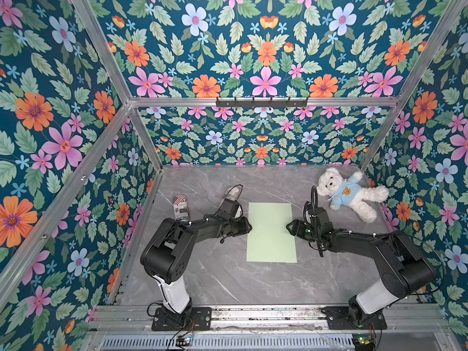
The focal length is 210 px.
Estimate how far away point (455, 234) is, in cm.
72.4
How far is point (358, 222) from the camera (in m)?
0.999
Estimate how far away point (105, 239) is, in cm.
84.3
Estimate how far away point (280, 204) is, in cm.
106.8
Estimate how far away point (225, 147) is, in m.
1.173
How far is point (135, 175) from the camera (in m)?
1.055
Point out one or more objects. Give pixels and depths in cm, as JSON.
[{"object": "white teddy bear blue hoodie", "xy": [340, 190], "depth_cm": 102.5}, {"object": "black hook rail", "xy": [235, 103], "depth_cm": 93.6}]
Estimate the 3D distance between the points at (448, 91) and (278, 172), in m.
0.748
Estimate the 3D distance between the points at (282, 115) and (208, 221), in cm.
64.7
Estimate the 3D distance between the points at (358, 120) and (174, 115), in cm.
88.5
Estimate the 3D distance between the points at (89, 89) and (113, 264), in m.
0.670
